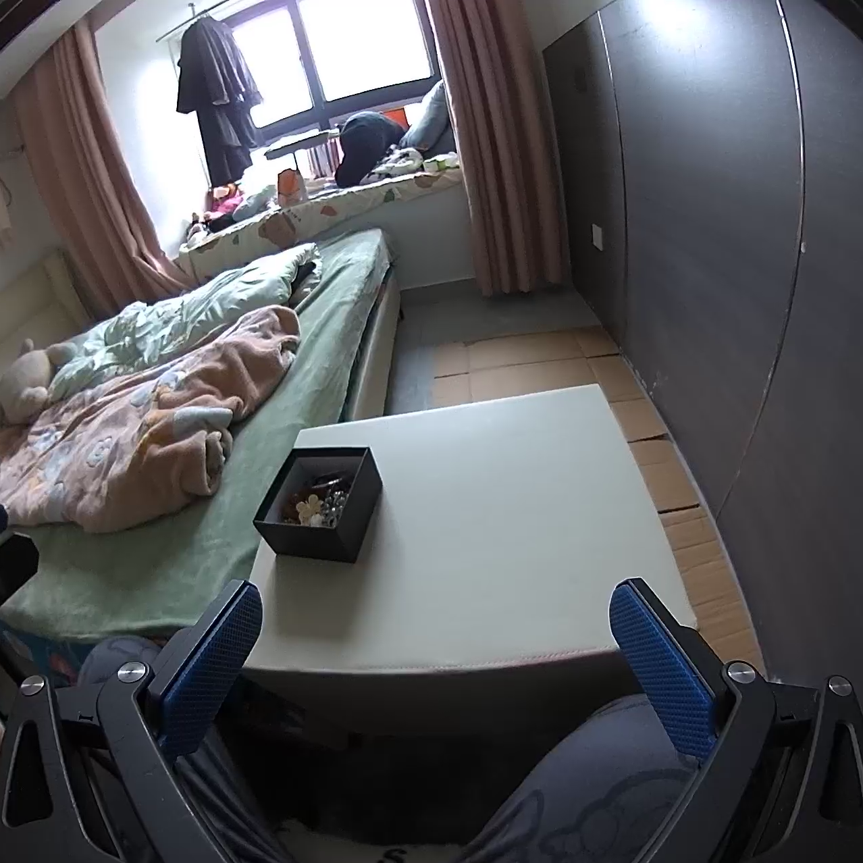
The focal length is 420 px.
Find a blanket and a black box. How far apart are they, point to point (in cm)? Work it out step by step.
Blanket: pixel (125, 452), depth ≈ 52.9 cm
Black box: pixel (331, 543), depth ≈ 39.5 cm
Offset across the image ≈ 40.2 cm
Depth offset = 52.9 − 39.5 = 13.4 cm
Distance = √(offset across the image² + depth offset²) = √(40.2² + 13.4²) = 42.4 cm
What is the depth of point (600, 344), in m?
1.397
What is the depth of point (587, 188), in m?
1.204
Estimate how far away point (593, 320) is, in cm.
153.6
